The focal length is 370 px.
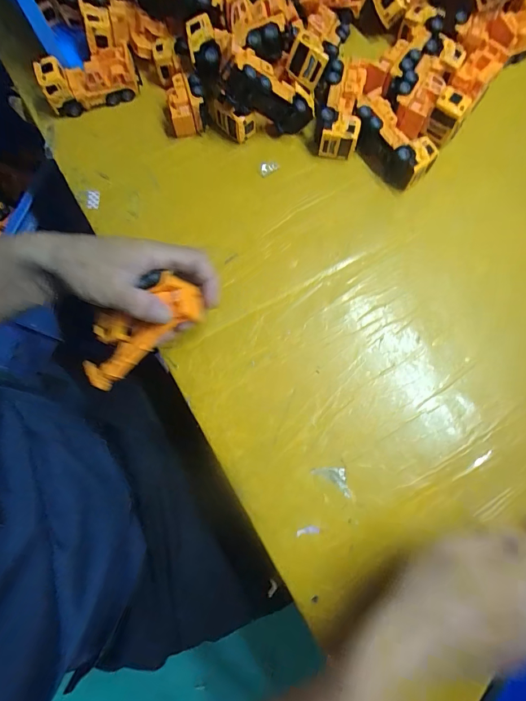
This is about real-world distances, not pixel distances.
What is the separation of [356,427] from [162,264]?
236mm

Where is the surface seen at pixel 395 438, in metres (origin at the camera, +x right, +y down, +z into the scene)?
(0.130, 0.087, 0.355)

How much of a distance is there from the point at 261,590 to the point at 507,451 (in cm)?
34.4

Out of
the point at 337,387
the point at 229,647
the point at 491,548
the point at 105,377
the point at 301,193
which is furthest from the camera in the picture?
the point at 229,647

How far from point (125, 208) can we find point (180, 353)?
0.175 m

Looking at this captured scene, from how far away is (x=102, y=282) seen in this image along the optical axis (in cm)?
30.6

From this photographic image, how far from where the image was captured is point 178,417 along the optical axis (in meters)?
0.461

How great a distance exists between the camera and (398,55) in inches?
15.96

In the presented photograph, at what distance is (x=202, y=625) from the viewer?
45.5 centimetres

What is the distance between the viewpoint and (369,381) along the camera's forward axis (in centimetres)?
36.9

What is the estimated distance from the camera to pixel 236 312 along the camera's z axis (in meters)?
0.385

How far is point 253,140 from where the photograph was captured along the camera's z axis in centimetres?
42.7

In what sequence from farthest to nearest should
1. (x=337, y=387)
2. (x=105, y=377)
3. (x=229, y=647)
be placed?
(x=229, y=647)
(x=337, y=387)
(x=105, y=377)

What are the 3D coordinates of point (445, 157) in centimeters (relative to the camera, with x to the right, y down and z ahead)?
(20.9, -22.0, 42.6)

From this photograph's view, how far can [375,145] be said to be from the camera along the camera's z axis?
398 millimetres

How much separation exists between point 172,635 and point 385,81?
2.255 feet

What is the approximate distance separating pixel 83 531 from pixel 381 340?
12.80 inches

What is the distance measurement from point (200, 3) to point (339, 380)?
0.397 m

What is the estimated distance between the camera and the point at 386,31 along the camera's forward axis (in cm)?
45.1

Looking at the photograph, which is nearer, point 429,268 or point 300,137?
point 429,268

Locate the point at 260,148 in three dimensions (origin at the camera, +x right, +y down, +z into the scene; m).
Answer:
(-0.002, -0.229, 0.428)

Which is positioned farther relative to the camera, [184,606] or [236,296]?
[184,606]

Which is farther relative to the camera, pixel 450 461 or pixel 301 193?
pixel 301 193
